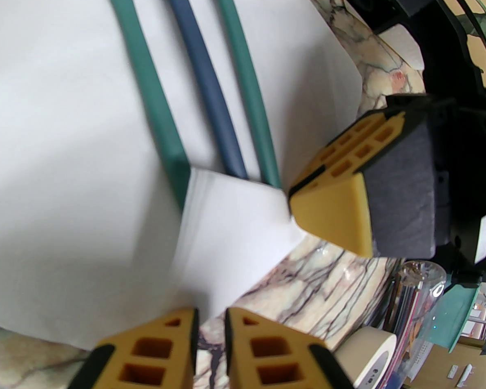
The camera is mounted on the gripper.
What is the direct line distance between the paper napkin @ (57,145) and the utensils @ (148,83)?

approximately 3.5 cm

Give me the depth of the utensils @ (148,83).

approximately 7.8 cm

How far is the point at (235,200) from me, looking through this camera?

approximately 10.4 cm

Please identify which of the point at (284,107) and the paper napkin @ (57,145) is nearest the camera.

the paper napkin @ (57,145)

